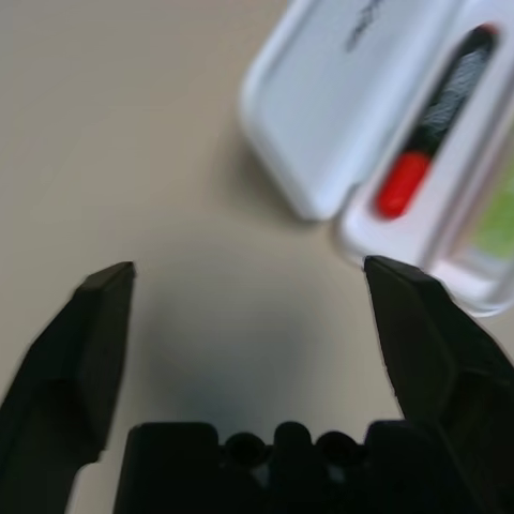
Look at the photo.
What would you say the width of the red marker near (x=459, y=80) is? roughly 1.6 cm
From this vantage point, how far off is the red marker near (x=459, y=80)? roughly 22.0 cm
